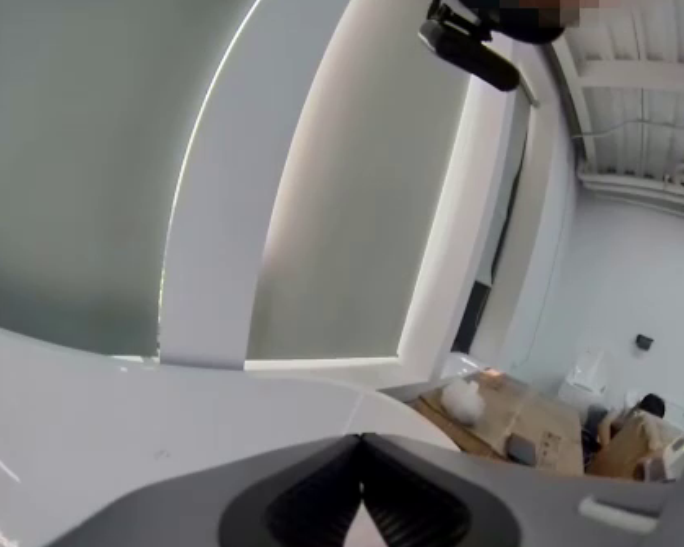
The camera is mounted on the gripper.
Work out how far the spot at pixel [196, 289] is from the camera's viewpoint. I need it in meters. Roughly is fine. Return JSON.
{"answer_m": 0.48}
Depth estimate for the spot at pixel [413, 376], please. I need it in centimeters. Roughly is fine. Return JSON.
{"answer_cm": 99}
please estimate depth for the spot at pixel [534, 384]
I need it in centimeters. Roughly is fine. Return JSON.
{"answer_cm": 214}
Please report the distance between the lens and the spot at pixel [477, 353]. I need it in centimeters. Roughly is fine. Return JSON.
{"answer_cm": 154}
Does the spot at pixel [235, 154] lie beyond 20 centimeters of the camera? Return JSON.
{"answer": true}
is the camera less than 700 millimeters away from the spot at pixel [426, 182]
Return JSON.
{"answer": false}
